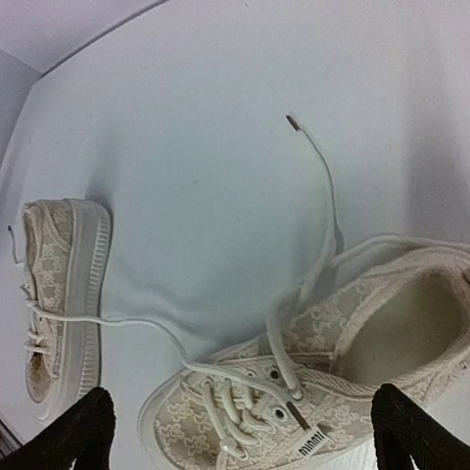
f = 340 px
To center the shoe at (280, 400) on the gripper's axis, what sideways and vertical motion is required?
1.5 cm right; 4.7 cm down
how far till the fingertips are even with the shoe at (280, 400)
3.4 cm
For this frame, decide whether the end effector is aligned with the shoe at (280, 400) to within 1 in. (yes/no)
no
